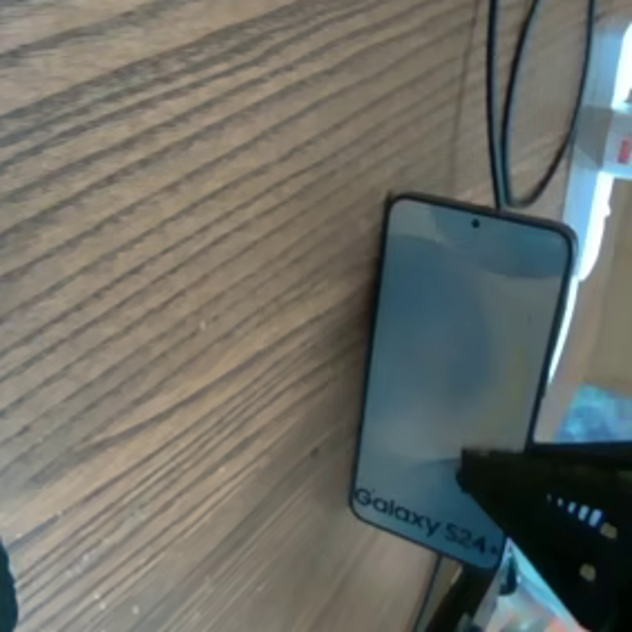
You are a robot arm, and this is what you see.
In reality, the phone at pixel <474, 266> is 7.1 cm wide.
